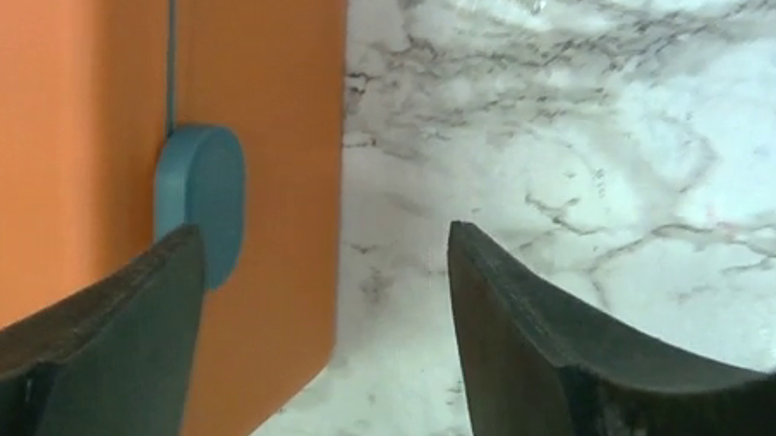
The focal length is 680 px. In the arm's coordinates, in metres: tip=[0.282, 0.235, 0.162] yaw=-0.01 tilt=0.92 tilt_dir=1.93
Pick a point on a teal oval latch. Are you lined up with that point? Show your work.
Teal oval latch: at (201, 163)
Spot straight below the gripper: (488, 185)
Error right in the image ≈ -0.047 m
Error up in the image ≈ 0.016 m
Image right, in the arm's axes = (cos(yaw), sin(yaw)) = (cos(-0.01), sin(-0.01)) = (1.000, -0.010)
Image up, in the arm's axes = (-sin(yaw), cos(yaw)) = (0.010, 1.000)
Move = error right * image right + error up * image up = -0.047 * (1.000, -0.010) + 0.016 * (0.010, 1.000) = (-0.047, 0.016) m
Target = tip + move = (0.282, 0.235) + (-0.047, 0.016) = (0.235, 0.251) m
Distance to move = sqrt((-0.047)^2 + 0.016^2) = 0.050 m
Lined up (within 0.02 m)? 0.050 >= 0.02, so no
